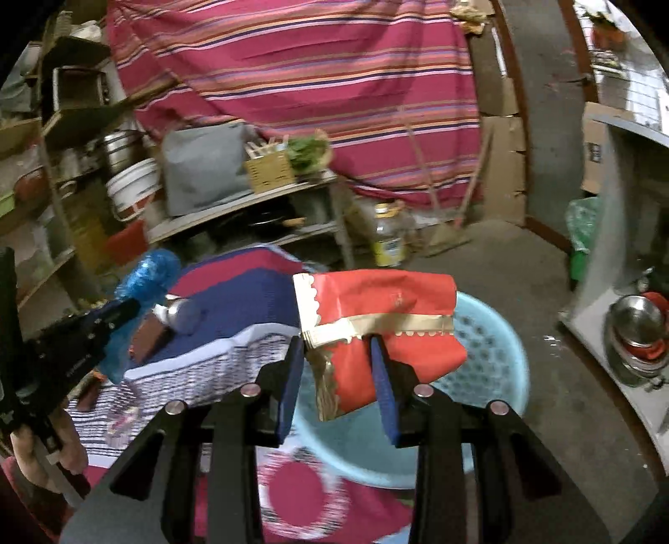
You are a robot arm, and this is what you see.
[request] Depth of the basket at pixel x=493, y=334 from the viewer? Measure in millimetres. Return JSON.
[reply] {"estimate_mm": 251}
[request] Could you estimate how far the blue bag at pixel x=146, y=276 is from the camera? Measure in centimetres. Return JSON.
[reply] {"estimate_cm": 17.6}
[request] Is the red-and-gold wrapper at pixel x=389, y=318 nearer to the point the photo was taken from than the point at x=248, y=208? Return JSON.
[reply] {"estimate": true}
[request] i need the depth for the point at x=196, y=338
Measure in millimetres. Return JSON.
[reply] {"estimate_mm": 351}
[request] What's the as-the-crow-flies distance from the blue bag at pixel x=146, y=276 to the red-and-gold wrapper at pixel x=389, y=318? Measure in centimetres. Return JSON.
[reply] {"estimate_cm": 19.5}
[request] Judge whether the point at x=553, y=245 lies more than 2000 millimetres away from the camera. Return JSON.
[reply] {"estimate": false}
